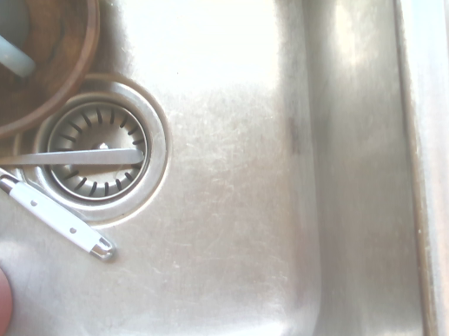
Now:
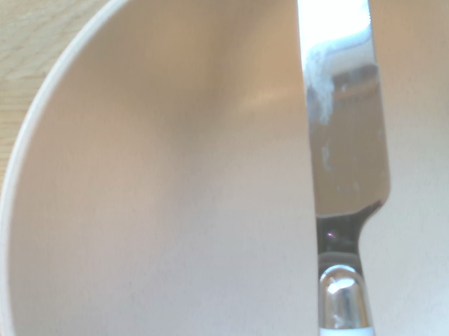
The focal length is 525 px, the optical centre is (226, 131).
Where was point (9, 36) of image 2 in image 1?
out of view
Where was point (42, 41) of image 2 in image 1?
out of view
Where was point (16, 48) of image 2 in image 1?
out of view
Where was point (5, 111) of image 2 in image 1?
out of view
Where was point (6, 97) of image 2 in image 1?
out of view
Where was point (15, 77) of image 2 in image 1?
out of view
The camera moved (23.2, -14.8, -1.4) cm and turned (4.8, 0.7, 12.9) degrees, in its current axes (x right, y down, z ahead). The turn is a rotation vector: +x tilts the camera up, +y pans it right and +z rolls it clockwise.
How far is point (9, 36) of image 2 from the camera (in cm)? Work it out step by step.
Same point in image 1: out of view, so can't triangulate
Estimated depth ≈ 25.5 cm
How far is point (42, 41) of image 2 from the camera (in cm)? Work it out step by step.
Same point in image 1: out of view, so can't triangulate
Estimated depth ≈ 25.4 cm
